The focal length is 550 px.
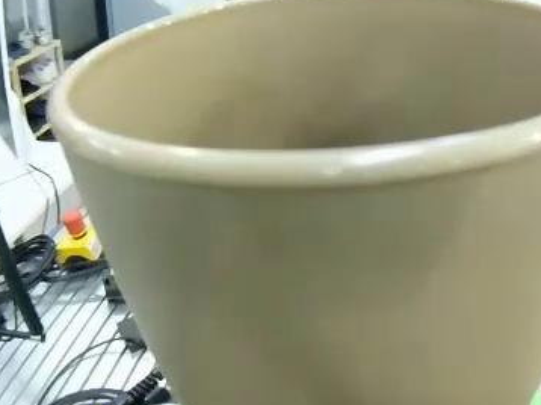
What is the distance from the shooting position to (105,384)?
2.381 ft

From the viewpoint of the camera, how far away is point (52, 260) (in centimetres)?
91.1

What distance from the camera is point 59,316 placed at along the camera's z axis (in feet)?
2.795

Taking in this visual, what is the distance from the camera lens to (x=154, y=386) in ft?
2.235

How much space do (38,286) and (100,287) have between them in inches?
4.94

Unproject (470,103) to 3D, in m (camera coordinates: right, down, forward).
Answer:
(0.044, -0.022, 0.114)

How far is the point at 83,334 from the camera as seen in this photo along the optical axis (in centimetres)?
81.3

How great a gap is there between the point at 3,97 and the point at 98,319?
44.5cm

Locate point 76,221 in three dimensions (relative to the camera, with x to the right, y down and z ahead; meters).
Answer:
(-0.339, 0.033, 0.917)

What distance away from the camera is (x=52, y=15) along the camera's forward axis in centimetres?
456.1

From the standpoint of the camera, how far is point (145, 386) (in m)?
0.670

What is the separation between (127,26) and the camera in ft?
13.999

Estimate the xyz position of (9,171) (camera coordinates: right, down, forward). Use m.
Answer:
(-0.612, -0.068, 1.185)

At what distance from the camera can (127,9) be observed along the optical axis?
4.192 m
